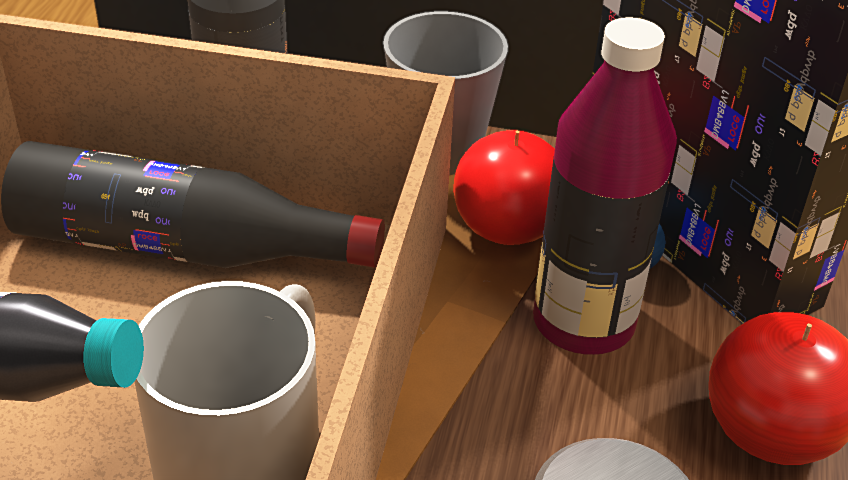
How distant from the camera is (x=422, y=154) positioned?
25.53 inches

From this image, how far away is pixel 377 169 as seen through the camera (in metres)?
0.753

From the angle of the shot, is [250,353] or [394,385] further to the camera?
[394,385]

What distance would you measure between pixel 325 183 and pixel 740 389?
0.298 metres

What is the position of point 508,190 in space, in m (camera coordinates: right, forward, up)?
(0.052, 0.728, 0.030)

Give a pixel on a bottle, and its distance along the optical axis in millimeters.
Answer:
(62, 348), 511 millimeters

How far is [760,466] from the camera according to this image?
650 millimetres

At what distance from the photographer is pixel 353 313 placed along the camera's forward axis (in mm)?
719

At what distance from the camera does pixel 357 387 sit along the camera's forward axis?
0.523 meters

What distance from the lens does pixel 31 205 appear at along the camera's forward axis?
720 millimetres

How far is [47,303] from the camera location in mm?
524

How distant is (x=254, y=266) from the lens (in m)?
0.748

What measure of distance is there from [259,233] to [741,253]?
0.289m

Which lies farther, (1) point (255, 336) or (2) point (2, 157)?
(2) point (2, 157)

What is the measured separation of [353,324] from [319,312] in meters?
0.023

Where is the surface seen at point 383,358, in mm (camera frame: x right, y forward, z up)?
(-20, 590, -59)

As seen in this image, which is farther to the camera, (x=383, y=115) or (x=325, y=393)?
(x=383, y=115)

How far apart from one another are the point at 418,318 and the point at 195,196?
0.152 m
